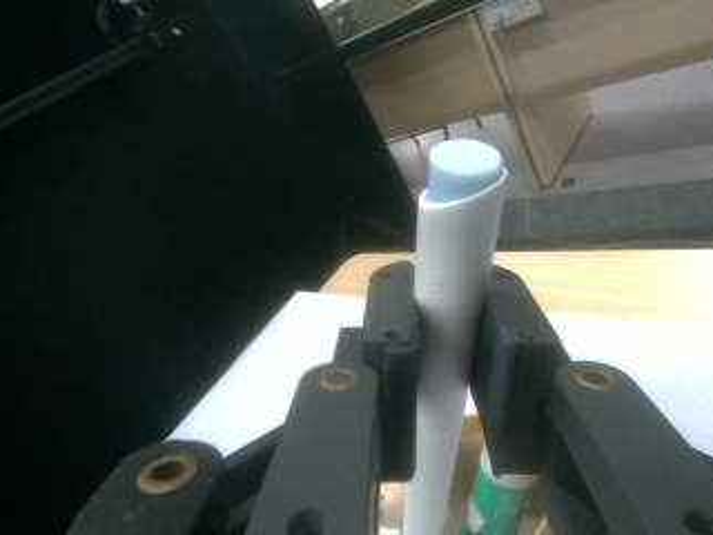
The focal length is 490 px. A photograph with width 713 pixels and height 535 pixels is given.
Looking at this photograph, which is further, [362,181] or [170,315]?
[362,181]

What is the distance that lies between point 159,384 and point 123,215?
1.368ft

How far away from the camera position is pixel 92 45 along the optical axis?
45.62 inches

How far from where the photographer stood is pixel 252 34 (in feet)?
4.372

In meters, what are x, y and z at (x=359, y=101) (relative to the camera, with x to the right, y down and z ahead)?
(0.012, -0.453, 1.325)

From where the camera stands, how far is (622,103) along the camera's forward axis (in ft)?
6.603

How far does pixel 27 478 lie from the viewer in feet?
3.503

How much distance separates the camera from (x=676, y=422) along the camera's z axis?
0.256m

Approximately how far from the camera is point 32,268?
1.074 metres

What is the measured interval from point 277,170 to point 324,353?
104.1cm

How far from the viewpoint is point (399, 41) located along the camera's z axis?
5.512 ft

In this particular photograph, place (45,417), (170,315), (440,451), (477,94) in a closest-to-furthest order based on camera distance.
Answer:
1. (440,451)
2. (45,417)
3. (170,315)
4. (477,94)

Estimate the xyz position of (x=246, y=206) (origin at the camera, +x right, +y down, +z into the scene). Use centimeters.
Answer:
(-30.2, -17.0, 137.9)

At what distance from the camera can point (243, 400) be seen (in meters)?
0.495

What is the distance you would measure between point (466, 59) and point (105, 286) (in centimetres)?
127.8

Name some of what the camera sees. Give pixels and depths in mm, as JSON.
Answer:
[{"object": "white barrel", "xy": [455, 324], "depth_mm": 87}]

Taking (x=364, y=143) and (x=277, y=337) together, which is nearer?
(x=277, y=337)

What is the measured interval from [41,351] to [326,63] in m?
0.959
